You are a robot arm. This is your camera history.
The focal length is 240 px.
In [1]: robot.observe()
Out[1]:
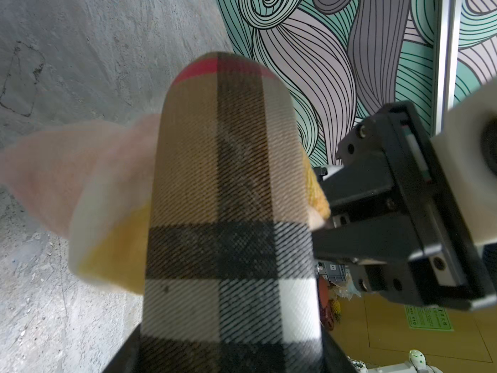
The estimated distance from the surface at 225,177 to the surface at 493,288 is 0.133 m.
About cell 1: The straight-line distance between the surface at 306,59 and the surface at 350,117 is 0.179 m.
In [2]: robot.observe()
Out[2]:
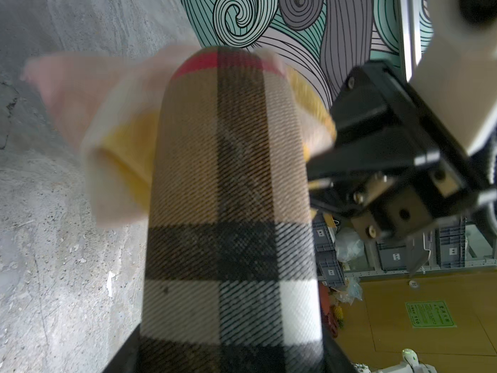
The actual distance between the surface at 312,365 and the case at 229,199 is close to 0.057 m.
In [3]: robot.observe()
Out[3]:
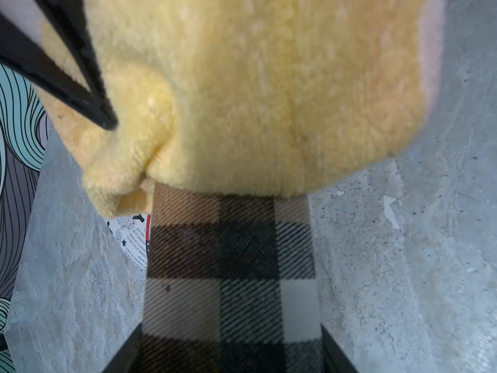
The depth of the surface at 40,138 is 0.487 m.
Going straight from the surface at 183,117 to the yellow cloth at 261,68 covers 0.022 m.
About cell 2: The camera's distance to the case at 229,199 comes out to 0.085 m.
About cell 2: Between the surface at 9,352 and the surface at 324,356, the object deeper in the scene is the surface at 9,352.
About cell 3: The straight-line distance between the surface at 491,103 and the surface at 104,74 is 0.206 m.
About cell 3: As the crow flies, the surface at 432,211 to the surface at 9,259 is 0.778 m.
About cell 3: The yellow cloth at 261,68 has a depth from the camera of 0.055 m.
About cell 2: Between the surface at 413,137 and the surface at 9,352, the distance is 0.281 m.
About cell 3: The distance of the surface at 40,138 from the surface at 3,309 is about 0.421 m.
